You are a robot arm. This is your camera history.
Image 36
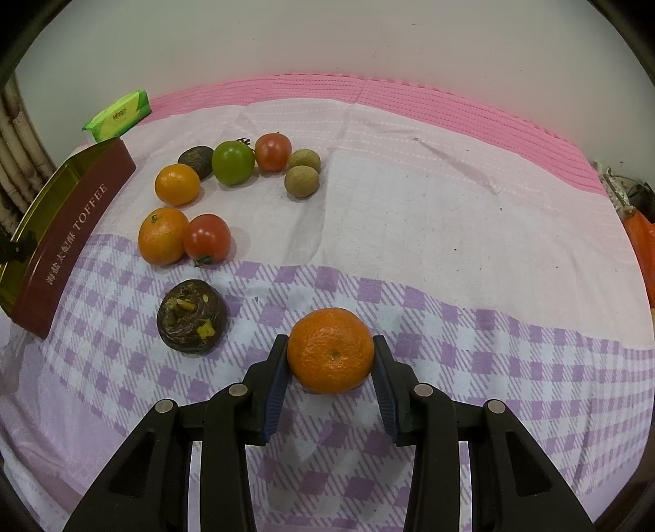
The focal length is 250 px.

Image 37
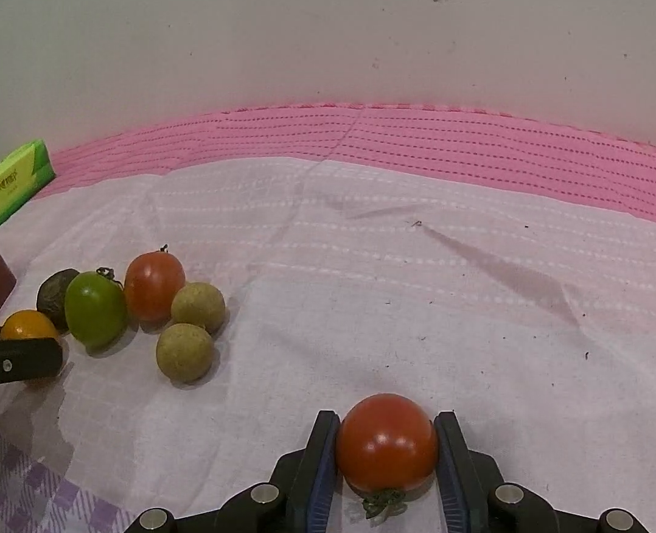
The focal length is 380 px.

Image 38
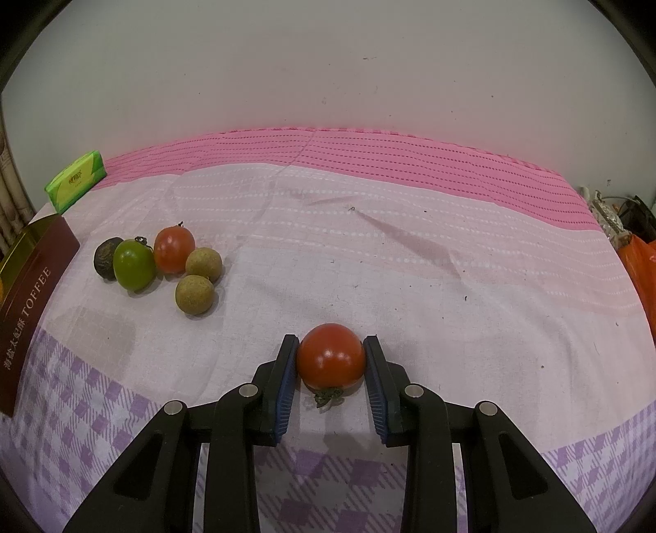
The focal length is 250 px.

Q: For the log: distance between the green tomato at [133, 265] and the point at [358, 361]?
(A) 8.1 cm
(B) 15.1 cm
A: (B) 15.1 cm
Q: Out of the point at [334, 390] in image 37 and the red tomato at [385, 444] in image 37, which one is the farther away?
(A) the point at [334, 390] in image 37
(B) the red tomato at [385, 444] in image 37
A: (A) the point at [334, 390] in image 37
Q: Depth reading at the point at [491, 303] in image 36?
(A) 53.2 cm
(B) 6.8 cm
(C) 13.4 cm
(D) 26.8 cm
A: (C) 13.4 cm
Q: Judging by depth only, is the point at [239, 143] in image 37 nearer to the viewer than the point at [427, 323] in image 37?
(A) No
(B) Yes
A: (A) No
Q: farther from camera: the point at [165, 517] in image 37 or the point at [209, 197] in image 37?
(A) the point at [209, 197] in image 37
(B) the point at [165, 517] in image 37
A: (A) the point at [209, 197] in image 37
